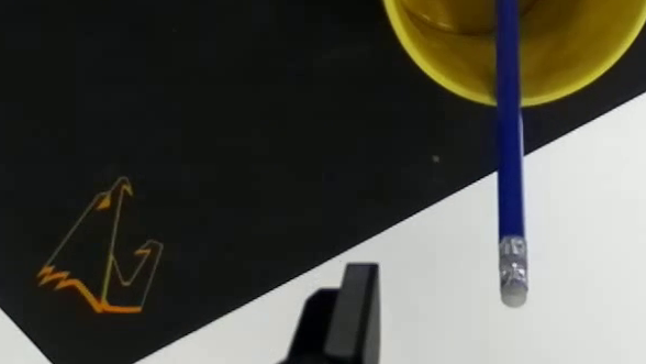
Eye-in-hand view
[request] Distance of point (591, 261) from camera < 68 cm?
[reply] Yes
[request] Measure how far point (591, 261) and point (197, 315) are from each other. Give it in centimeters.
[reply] 18.9
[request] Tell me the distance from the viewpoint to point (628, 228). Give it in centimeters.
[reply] 34.5
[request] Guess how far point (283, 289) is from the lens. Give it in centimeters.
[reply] 35.6
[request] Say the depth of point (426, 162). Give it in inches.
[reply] 13.0
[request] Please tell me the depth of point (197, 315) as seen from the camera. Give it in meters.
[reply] 0.359
